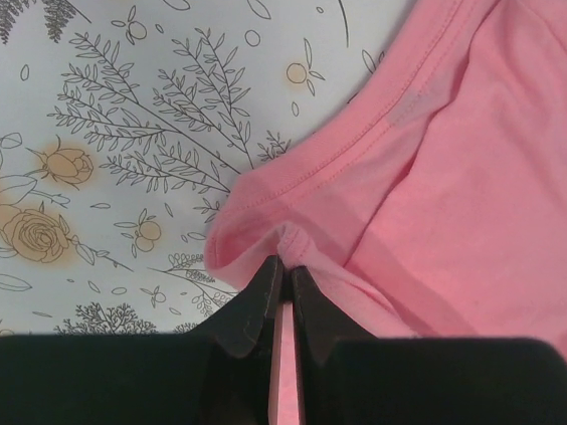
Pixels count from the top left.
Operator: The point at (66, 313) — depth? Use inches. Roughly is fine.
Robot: Approximately 8 inches
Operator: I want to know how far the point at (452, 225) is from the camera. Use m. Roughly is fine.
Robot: Approximately 0.19 meters
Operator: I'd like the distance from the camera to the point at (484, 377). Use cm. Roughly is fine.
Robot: Approximately 3 centimeters
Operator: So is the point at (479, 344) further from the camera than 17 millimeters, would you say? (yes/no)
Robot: Yes
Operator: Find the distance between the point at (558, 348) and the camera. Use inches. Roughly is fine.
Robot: Approximately 9 inches
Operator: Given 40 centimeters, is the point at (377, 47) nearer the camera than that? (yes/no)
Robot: Yes
